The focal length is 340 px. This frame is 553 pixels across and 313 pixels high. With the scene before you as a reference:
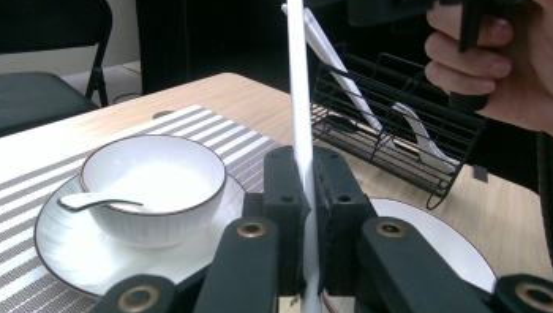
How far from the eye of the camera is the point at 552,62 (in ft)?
0.67

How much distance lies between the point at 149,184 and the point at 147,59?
129.6 cm

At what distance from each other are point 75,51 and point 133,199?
1.61 meters

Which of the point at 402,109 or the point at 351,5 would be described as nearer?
the point at 351,5

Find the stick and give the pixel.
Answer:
(297,82)

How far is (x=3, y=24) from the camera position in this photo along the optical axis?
0.70m

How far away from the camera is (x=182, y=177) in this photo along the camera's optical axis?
0.33 metres

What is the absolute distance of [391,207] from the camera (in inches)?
10.68

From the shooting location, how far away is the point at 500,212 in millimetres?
460

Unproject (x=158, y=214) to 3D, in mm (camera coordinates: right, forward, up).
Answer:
(-83, 240, -41)

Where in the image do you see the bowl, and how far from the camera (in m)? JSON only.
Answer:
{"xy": [150, 190], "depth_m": 0.312}

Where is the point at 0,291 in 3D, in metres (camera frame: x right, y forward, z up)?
(-0.203, 0.248, -0.100)

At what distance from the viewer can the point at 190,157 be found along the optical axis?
0.33 meters

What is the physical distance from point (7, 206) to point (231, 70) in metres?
1.25

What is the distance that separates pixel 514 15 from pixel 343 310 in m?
0.21

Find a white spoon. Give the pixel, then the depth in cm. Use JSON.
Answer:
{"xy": [95, 201], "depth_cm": 21.9}

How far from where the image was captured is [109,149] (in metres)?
0.30

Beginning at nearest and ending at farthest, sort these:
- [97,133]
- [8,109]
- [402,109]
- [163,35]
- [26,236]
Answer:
[26,236]
[402,109]
[97,133]
[8,109]
[163,35]

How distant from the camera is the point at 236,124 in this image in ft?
1.76

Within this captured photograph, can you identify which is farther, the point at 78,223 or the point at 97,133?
the point at 97,133
